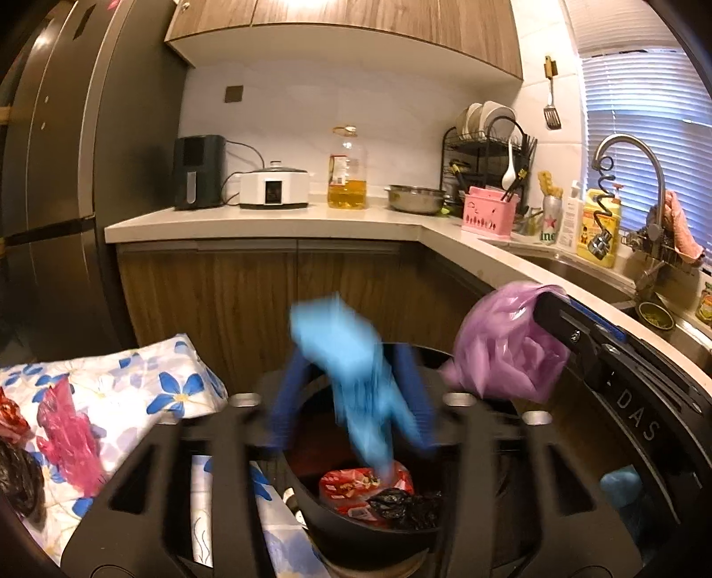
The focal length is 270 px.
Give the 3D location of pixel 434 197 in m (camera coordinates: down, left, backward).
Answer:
(-0.358, -0.339, -1.055)

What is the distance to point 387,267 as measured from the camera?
79.3 cm

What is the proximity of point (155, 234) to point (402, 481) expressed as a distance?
0.831m

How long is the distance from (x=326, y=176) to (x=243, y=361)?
2.859 ft

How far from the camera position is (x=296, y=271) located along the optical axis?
750mm

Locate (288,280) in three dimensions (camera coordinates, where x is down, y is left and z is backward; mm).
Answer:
(-9, 184, -755)

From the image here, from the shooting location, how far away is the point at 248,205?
3.029 feet

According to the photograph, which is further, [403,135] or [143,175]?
[403,135]

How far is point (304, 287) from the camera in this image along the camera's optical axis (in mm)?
771

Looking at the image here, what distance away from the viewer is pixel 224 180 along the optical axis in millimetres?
1056

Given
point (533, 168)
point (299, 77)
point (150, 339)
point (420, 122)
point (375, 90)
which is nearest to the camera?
point (150, 339)

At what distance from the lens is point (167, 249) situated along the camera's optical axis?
0.656m

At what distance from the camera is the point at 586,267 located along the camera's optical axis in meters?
0.584

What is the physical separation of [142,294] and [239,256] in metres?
0.382

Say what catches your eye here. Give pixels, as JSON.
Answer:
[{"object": "black bin", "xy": [356, 525]}]

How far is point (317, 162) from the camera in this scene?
3.793 feet

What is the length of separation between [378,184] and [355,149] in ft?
0.987

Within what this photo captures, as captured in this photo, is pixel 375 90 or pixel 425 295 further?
pixel 375 90
